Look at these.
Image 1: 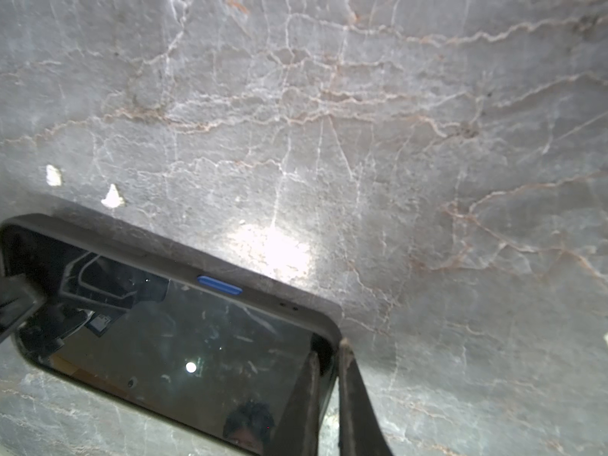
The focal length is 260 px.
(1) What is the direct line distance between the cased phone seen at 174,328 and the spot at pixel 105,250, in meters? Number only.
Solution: 0.039
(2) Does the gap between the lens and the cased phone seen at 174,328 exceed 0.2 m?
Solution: Nope.
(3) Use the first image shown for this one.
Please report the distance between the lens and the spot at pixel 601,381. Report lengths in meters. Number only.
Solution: 0.080
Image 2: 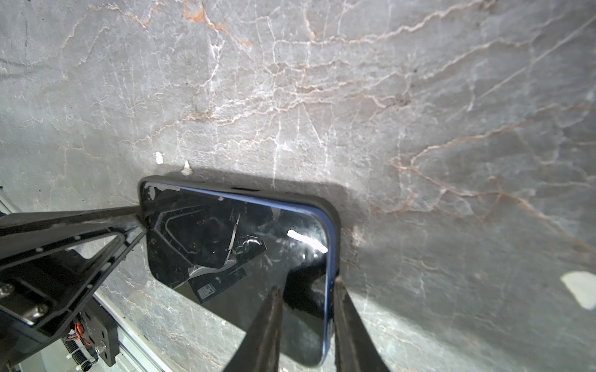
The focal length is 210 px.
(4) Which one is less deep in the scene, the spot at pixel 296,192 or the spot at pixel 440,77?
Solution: spot at pixel 440,77
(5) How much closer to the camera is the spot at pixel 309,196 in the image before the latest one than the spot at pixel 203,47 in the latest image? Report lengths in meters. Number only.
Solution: 0.026
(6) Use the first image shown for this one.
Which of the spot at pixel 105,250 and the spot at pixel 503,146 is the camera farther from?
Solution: spot at pixel 105,250
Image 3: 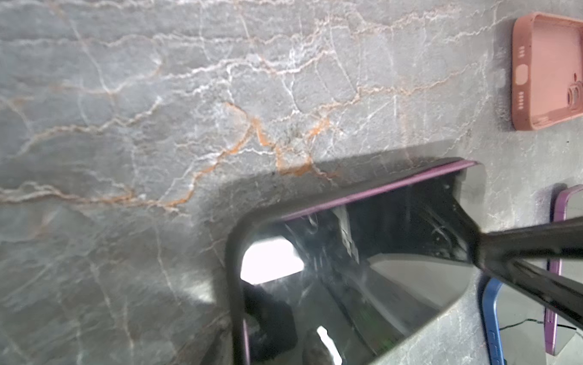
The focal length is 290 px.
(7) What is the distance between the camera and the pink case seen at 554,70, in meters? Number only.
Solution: 0.253
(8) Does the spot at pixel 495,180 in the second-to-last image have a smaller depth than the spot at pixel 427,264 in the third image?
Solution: Yep.
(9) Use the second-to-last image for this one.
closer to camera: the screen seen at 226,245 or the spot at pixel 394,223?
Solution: spot at pixel 394,223
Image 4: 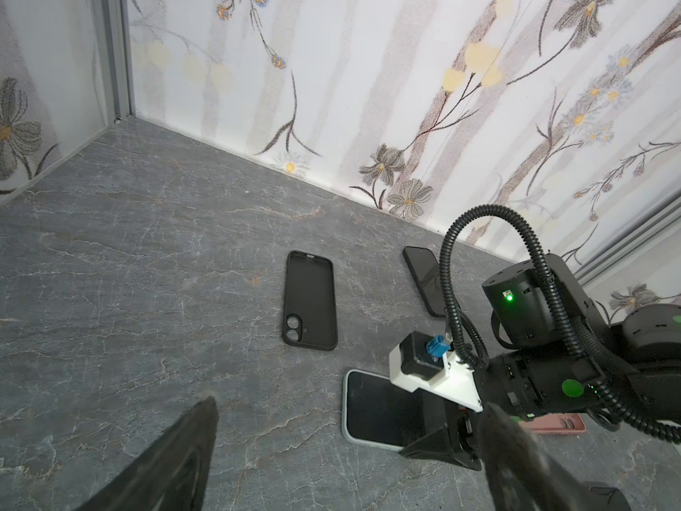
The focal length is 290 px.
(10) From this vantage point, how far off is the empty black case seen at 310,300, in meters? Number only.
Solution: 0.409
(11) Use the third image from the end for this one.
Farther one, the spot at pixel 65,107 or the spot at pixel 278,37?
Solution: spot at pixel 65,107
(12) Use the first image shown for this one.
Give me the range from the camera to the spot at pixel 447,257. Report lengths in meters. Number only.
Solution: 0.083
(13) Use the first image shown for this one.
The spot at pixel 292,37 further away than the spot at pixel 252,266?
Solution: Nope.
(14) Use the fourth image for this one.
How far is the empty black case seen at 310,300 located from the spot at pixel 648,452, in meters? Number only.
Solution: 0.650
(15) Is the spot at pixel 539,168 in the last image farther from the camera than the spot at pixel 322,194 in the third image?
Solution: Yep.
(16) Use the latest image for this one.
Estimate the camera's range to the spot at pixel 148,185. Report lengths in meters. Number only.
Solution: 0.432
